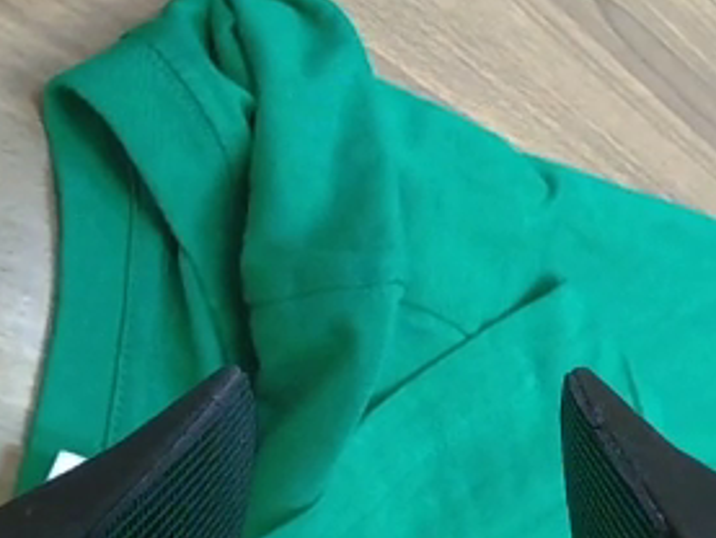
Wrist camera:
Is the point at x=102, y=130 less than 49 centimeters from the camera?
Yes.
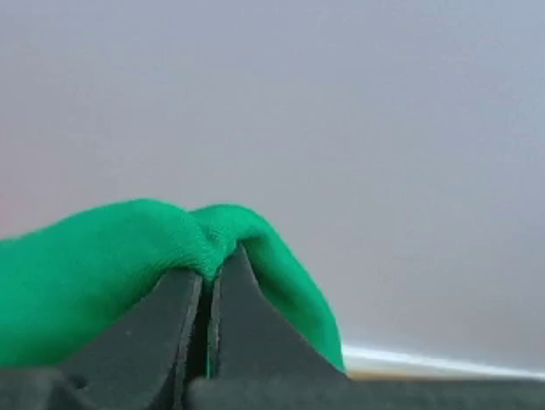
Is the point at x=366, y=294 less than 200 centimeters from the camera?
Yes.
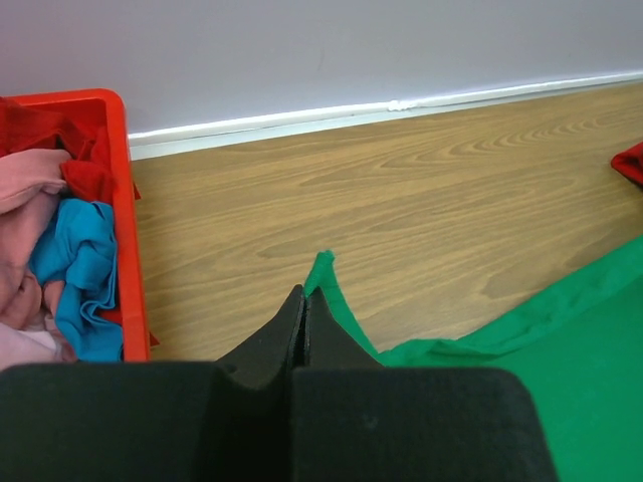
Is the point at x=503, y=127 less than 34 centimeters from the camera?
No.
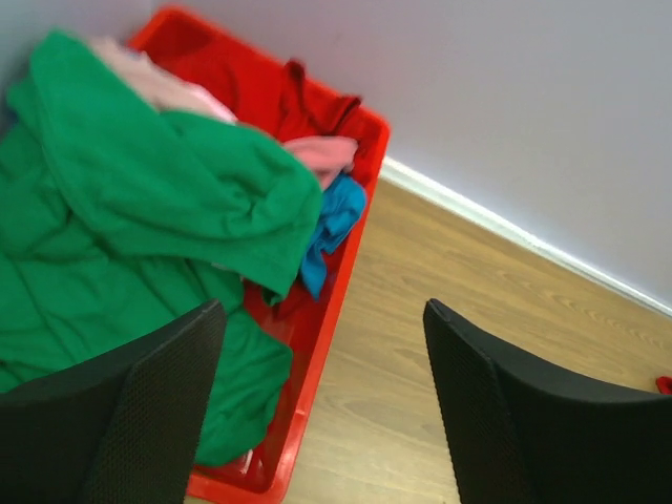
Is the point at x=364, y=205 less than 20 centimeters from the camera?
No.
